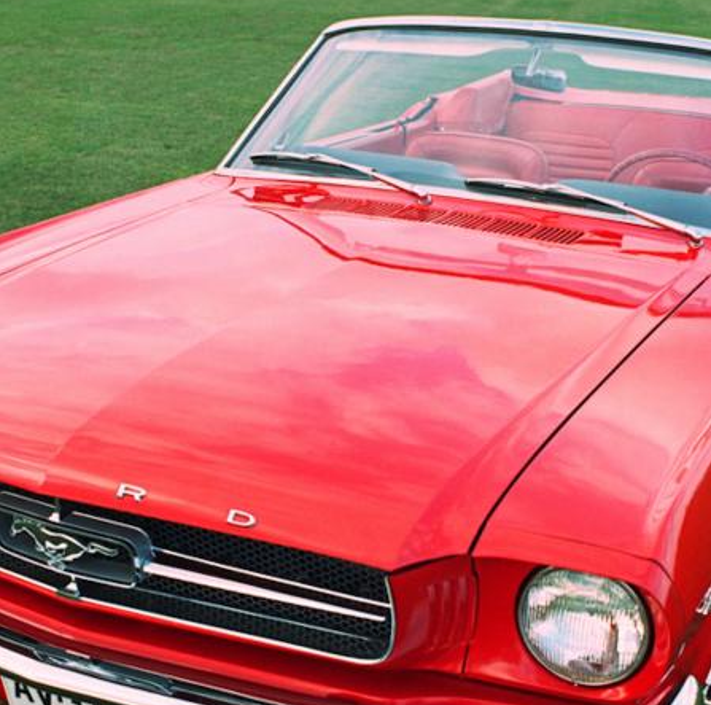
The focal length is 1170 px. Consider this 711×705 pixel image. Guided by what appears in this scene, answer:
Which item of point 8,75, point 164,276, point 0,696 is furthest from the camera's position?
point 8,75

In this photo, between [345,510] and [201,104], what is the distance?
8.39m

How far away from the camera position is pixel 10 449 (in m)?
1.96

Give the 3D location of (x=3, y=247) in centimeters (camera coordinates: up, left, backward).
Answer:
(26, 89, -294)

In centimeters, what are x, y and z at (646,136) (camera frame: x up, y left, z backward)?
(63, -85, -346)

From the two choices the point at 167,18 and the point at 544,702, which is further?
the point at 167,18

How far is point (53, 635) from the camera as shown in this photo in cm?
201

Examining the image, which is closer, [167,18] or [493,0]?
[167,18]

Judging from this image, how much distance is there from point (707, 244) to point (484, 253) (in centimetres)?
60

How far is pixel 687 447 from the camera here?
1.95 m

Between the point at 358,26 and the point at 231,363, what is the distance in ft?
6.37

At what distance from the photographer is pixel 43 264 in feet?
8.98

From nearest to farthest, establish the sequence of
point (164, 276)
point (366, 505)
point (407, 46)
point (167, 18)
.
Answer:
point (366, 505)
point (164, 276)
point (407, 46)
point (167, 18)

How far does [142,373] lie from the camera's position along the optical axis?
2118mm

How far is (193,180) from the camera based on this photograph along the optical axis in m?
3.55

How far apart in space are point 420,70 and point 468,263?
3.88 feet

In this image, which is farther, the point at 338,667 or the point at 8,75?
the point at 8,75

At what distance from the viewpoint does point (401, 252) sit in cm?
272

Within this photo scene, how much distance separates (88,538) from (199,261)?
3.00 feet

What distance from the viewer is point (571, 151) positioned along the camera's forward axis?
3.38 meters

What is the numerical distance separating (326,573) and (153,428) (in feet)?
1.27

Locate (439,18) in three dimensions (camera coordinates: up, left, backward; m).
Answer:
(1.04, -0.26, -3.68)

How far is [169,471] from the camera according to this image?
186 cm
